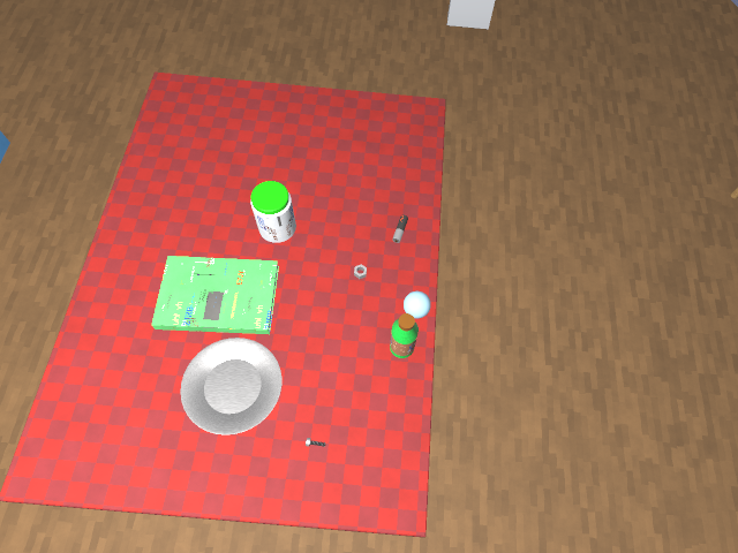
the ball at pixel x=416, y=304 / the plate at pixel x=231, y=386 distance: 39.7 cm
the point at x=396, y=241 depth from viewpoint: 126.7 cm
the book at pixel x=217, y=295 z-depth: 118.6 cm
depth to the point at x=240, y=265: 121.8 cm
depth of the ball at pixel x=416, y=304: 114.7 cm
Euclidean distance the book at pixel x=217, y=295 to the bottle at pixel x=404, y=335: 40.4 cm
depth of the bottle at pixel x=404, y=335: 105.8 cm
nearest pick (the point at x=197, y=126, the point at x=211, y=324): the point at x=211, y=324
